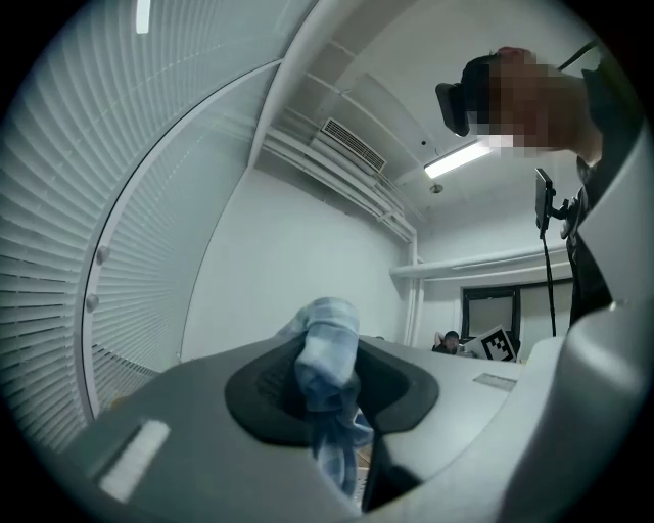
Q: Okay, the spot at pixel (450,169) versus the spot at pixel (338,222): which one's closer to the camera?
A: The spot at pixel (450,169)
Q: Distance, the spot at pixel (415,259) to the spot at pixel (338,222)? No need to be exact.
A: Around 5ft
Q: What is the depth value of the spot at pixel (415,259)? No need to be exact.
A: Around 8ft
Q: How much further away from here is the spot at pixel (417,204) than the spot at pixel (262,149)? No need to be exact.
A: Around 3ft
